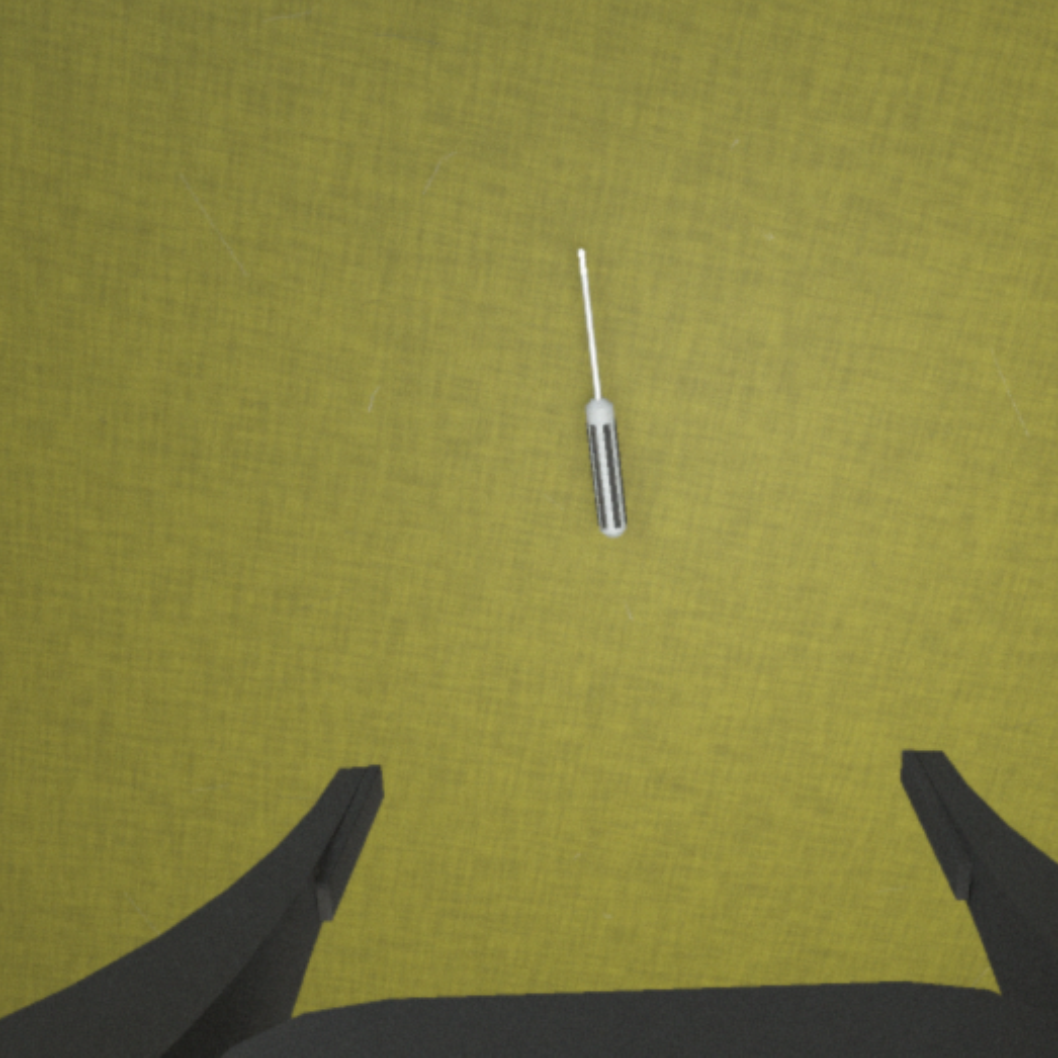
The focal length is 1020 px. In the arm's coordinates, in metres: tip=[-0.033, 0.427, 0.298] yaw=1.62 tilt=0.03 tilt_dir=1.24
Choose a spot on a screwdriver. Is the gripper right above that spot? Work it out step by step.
Screwdriver: at (601, 435)
Spot straight below the gripper: (613, 387)
Gap right in the picture ≈ -0.006 m
Gap up in the picture ≈ -0.018 m
Picture right, in the arm's axes = (cos(yaw), sin(yaw)) = (cos(1.62), sin(1.62)) = (-0.049, 0.999)
Picture up, in the arm's axes = (-sin(yaw), cos(yaw)) = (-0.999, -0.049)
Move = gap right × picture right + gap up × picture up = -0.006 × (-0.049, 0.999) + (-0.018) × (-0.999, -0.049) = (0.018, -0.005) m
New position = tip + move = (-0.033, 0.427) + (0.018, -0.005) = (-0.015, 0.422) m
Length of the move = √(0.018² + (-0.005)²) = 0.019 m
Lined up (within 0.02 m)? 0.019 < 0.02, so yes
